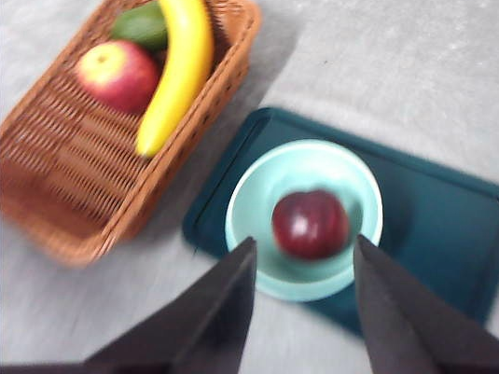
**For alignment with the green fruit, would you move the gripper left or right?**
left

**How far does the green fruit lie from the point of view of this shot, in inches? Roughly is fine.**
17 in

